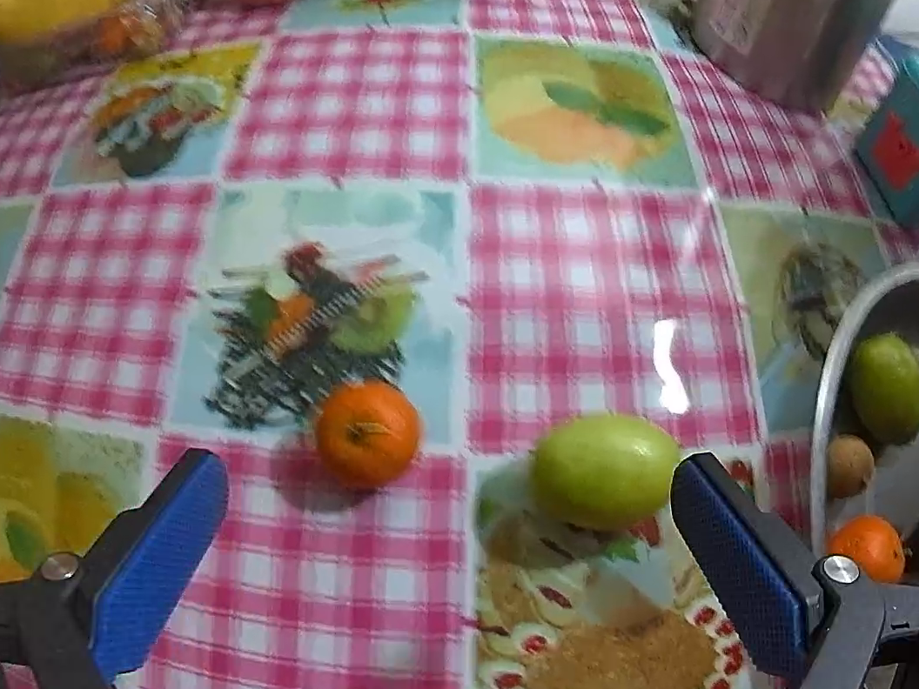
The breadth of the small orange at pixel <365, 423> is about 35 mm.
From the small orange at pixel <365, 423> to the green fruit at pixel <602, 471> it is 76 mm.
